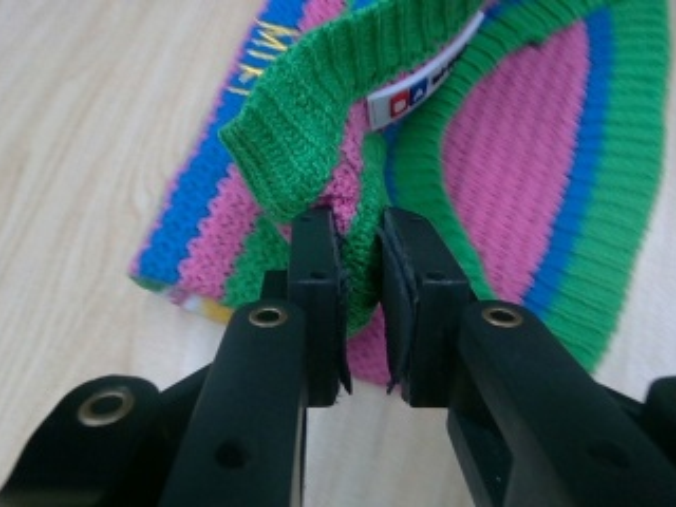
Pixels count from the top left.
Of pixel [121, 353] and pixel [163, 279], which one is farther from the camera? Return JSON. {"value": "pixel [121, 353]"}
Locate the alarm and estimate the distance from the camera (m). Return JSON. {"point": null, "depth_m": null}
